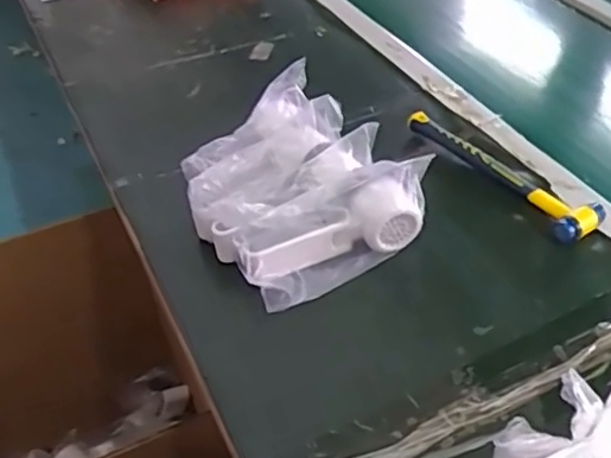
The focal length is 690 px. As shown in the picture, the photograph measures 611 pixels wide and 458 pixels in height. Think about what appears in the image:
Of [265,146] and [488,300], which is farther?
[265,146]

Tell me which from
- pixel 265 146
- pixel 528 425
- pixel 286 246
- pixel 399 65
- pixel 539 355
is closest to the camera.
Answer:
pixel 528 425

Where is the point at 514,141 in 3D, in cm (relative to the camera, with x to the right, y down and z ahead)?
(23.8, -9.9, 77.8)

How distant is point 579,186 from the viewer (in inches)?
27.96

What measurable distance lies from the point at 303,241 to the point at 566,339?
24.1cm

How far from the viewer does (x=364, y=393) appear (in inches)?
21.36

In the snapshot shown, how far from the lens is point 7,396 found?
1010 millimetres

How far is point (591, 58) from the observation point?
194.2 cm

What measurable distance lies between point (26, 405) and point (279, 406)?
64.4 cm

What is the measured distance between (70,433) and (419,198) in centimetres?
71.8

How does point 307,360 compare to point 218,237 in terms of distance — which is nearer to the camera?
point 307,360

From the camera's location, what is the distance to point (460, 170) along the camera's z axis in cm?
74.7

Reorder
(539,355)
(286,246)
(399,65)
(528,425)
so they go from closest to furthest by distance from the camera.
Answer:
1. (528,425)
2. (539,355)
3. (286,246)
4. (399,65)

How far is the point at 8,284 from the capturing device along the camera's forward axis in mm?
898

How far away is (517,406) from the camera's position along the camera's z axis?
1.708 feet

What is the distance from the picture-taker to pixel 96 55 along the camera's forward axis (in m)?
1.01

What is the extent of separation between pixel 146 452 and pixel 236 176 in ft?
0.94

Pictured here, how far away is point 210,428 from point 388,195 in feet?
0.98

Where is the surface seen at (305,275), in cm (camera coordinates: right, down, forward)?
(0.0, 4.3, 63.3)

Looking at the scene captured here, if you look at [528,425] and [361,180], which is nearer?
[528,425]

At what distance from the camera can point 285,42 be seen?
99.2 cm

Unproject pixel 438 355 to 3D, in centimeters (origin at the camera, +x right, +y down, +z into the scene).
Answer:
(11.0, 10.4, 56.6)

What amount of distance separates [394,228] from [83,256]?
44.5cm
